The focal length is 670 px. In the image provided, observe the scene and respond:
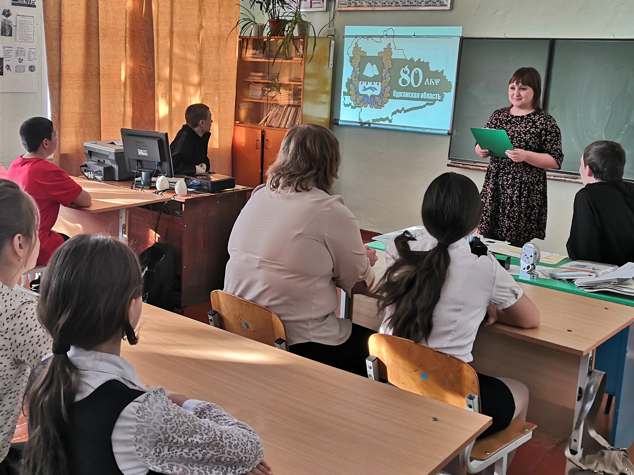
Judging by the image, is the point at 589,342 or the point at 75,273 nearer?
the point at 75,273

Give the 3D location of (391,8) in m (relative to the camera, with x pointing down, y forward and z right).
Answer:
(-2.00, 5.80, 0.65)

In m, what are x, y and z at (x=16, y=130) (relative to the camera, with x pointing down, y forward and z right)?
(-0.82, 5.02, -2.32)

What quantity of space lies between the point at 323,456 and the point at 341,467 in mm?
50

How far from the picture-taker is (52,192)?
10.9 feet

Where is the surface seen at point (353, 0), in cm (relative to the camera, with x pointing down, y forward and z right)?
(-216, 603, 33)

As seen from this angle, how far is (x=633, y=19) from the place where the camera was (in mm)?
4689

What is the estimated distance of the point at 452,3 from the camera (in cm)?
546

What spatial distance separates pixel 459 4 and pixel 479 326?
396 cm

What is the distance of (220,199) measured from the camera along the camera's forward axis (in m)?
4.24

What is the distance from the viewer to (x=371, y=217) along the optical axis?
20.6 feet

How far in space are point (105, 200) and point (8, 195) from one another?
2351mm

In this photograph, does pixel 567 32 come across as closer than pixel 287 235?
No

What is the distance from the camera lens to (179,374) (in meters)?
1.67

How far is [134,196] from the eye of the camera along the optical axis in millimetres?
3942

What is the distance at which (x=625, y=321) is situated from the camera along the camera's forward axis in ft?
7.52

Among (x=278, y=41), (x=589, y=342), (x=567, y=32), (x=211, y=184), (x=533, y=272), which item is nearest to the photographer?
(x=589, y=342)

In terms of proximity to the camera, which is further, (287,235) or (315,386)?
(287,235)

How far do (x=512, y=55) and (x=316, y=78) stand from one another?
1.82 metres

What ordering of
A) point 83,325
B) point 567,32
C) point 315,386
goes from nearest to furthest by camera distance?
point 83,325 < point 315,386 < point 567,32

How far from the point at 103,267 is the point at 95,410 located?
24cm

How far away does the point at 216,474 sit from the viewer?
4.00 feet

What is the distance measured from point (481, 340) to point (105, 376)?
1.64 meters
